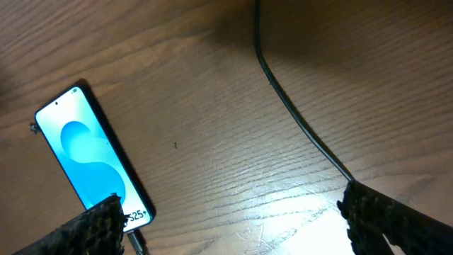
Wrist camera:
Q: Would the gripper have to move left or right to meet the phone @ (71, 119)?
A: left
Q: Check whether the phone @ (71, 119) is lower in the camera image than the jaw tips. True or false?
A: False.
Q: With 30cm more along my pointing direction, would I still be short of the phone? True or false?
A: False.
